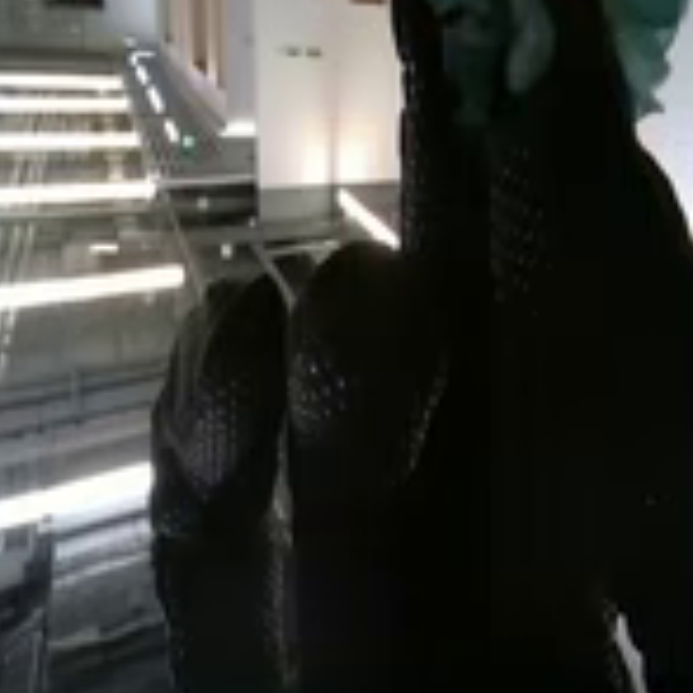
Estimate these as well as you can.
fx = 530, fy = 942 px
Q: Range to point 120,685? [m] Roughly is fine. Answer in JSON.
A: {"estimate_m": 3.0}
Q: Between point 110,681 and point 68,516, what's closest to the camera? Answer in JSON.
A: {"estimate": "point 110,681"}
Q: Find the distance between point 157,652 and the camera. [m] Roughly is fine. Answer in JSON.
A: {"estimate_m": 3.1}
